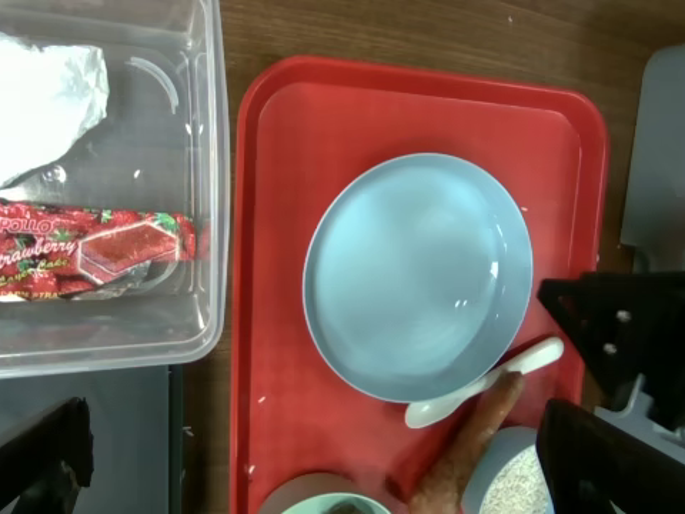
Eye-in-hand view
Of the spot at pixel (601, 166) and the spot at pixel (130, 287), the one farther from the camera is the spot at pixel (601, 166).
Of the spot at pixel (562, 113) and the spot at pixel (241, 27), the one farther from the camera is the spot at pixel (562, 113).
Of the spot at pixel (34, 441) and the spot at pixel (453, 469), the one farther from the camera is the spot at pixel (453, 469).
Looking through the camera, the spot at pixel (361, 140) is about 34 cm away.
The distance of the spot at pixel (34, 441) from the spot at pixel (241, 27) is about 29 cm.
